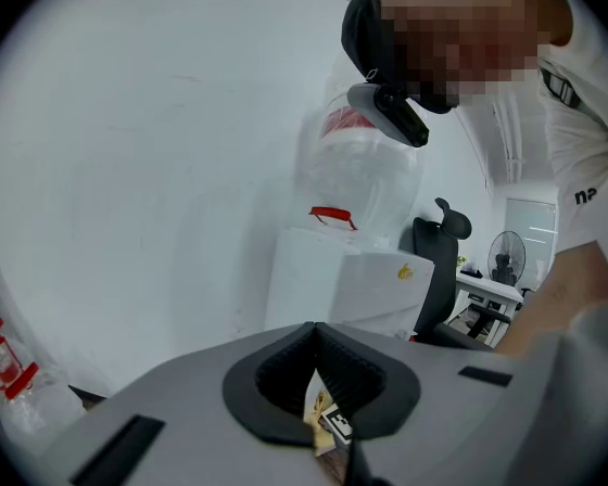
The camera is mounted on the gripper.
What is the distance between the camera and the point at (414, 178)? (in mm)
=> 263 millimetres.
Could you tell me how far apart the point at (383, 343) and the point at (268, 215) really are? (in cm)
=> 36.6 centimetres.
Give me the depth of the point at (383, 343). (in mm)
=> 75 millimetres.
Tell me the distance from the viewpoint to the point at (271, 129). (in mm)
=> 364 millimetres.
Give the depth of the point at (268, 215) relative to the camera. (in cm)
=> 39.5 centimetres.
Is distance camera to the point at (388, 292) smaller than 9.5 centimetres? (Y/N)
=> N.
